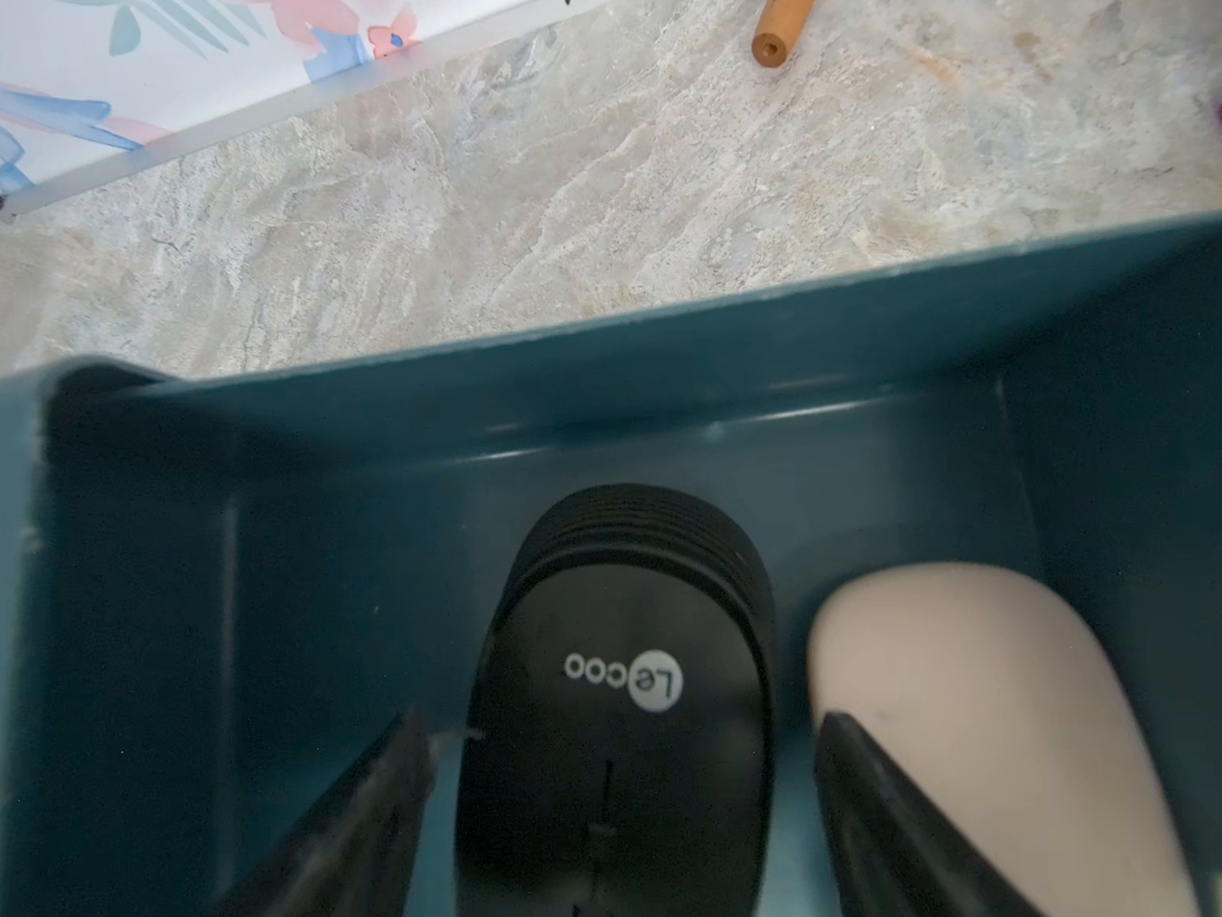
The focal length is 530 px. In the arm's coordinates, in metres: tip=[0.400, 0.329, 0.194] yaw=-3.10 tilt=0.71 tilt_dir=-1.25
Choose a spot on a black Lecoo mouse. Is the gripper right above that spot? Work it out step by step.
Black Lecoo mouse: at (623, 706)
Spot straight below the gripper: (636, 745)
Offset right in the picture: about -0.003 m
Offset up in the picture: about 0.006 m
Picture right, in the arm's axes = (cos(yaw), sin(yaw)) = (cos(-3.10), sin(-3.10)) = (-0.999, -0.042)
Picture up, in the arm's axes = (-sin(yaw), cos(yaw)) = (0.042, -0.999)
Move = offset right * picture right + offset up * picture up = -0.003 * (-0.999, -0.042) + 0.006 * (0.042, -0.999) = (0.003, -0.006) m
Target = tip + move = (0.400, 0.329) + (0.003, -0.006) = (0.403, 0.323) m
Distance to move = sqrt(0.003^2 + (-0.006)^2) = 0.007 m
Lined up (within 0.02 m)? 0.007 < 0.02, so yes
